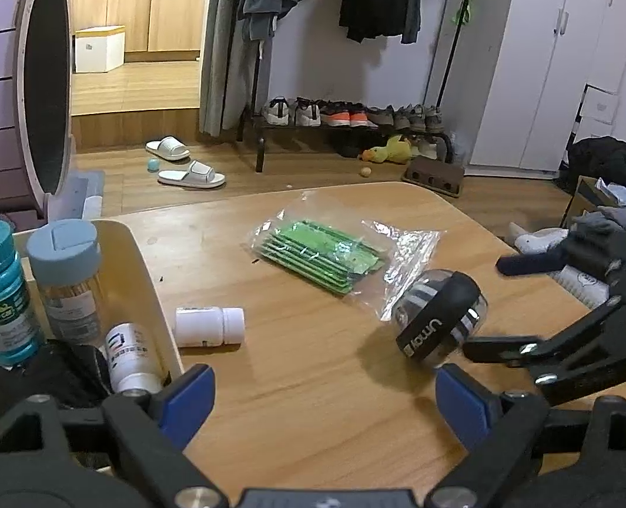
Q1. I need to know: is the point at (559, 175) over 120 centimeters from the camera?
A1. yes

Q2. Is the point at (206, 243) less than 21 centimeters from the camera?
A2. no

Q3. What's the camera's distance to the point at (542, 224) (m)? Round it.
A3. 1.89

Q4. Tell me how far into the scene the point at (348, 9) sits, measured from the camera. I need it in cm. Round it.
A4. 184

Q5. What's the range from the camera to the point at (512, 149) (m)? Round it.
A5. 2.16

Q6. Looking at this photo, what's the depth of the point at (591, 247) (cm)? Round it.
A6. 26

